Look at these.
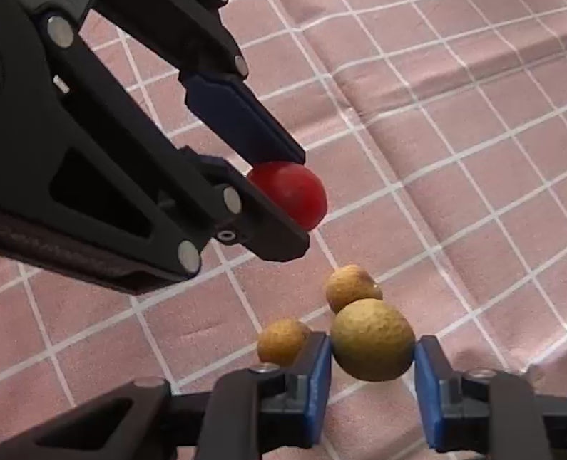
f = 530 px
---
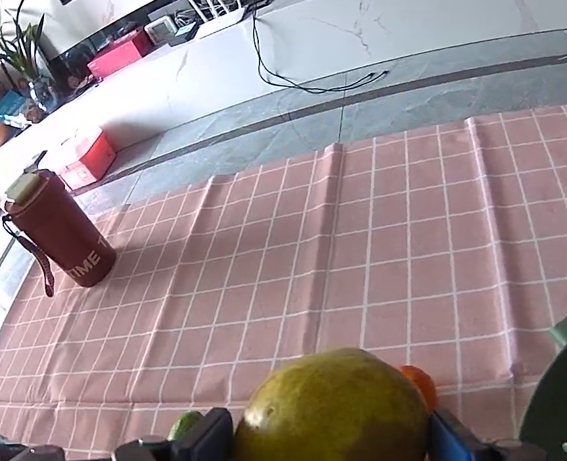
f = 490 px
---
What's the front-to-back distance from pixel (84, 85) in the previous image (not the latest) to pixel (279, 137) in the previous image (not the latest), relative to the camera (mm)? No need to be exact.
My estimate is 80 millimeters.

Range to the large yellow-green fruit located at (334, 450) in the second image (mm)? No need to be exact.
The depth is 111 millimeters.

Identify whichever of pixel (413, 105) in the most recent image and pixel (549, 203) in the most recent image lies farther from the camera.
pixel (413, 105) in the most recent image

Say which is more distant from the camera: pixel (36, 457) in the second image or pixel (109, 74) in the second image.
I think pixel (109, 74) in the second image.

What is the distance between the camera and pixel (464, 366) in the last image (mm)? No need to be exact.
Around 327 millimeters.

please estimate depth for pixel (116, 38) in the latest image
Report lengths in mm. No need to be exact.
Looks like 1974 millimeters.

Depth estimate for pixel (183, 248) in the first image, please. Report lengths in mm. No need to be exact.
I'd estimate 109 millimeters.

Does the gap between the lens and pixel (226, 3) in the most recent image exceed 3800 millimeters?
no

